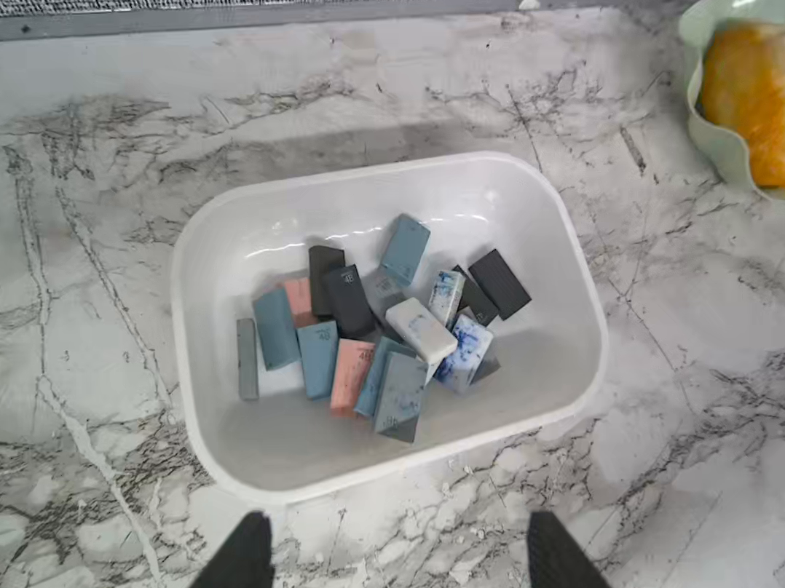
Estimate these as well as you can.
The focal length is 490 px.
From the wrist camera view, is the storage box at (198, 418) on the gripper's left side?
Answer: yep
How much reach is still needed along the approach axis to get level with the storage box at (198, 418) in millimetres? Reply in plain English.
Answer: 119 millimetres from the fingertips.
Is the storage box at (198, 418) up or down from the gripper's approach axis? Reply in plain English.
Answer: It's down in the gripper's frame.
